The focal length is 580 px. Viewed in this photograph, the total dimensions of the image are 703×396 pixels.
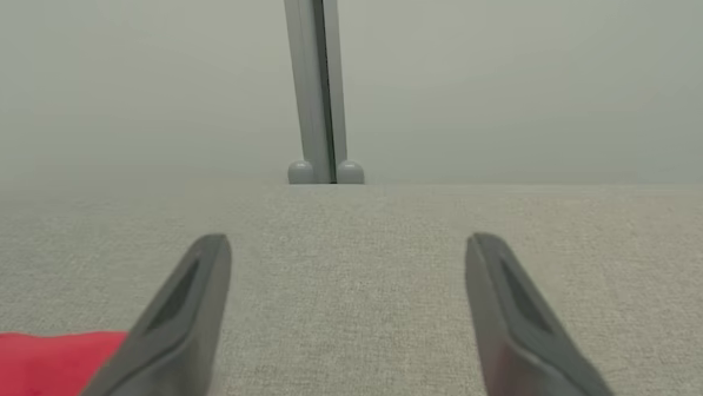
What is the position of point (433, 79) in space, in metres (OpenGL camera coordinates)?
(0.108, 0.158, -0.776)

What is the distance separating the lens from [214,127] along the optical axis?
0.85m

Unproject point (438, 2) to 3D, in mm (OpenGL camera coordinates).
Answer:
(107, 244, -727)

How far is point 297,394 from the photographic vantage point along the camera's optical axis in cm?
29.0

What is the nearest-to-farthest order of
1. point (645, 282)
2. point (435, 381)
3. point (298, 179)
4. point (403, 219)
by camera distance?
point (435, 381), point (645, 282), point (403, 219), point (298, 179)

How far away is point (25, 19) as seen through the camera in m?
0.80

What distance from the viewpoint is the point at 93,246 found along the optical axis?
43.0 cm

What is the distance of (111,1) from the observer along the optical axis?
0.77 meters

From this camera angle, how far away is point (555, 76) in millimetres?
755

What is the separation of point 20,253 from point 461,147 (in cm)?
57.3

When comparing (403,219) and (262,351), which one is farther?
(403,219)

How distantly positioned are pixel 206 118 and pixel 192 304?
2.601 ft

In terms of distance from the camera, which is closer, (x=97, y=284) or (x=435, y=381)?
(x=435, y=381)

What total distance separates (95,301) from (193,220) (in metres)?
0.11

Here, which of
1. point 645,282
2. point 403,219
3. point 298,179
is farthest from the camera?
point 298,179

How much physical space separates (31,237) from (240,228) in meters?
0.17

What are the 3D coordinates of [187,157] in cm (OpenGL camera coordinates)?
(-25.2, 6.2, -87.9)

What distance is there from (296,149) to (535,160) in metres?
0.34

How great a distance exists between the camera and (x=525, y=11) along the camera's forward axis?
72.0cm

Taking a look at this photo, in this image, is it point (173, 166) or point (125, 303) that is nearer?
point (125, 303)

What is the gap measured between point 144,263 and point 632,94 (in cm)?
64.1

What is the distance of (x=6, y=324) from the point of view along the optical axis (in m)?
0.35

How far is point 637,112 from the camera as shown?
2.512ft
